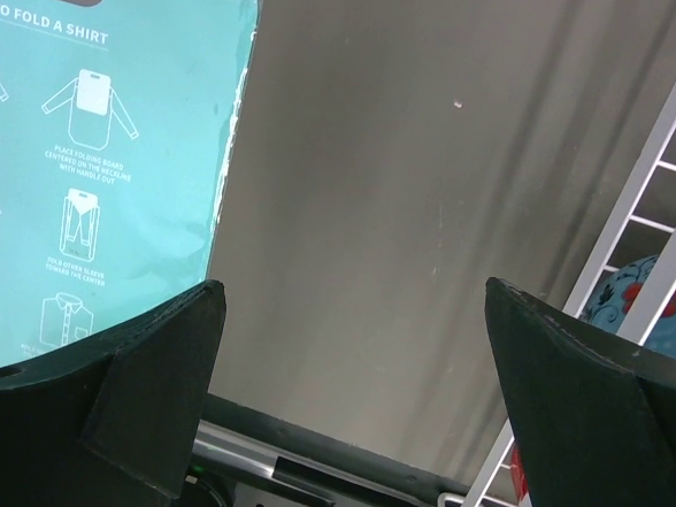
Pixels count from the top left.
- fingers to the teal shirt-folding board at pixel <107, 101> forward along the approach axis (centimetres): 14.2
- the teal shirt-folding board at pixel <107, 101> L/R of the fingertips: left
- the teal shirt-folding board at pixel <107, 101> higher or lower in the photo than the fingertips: higher
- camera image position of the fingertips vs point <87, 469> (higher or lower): higher
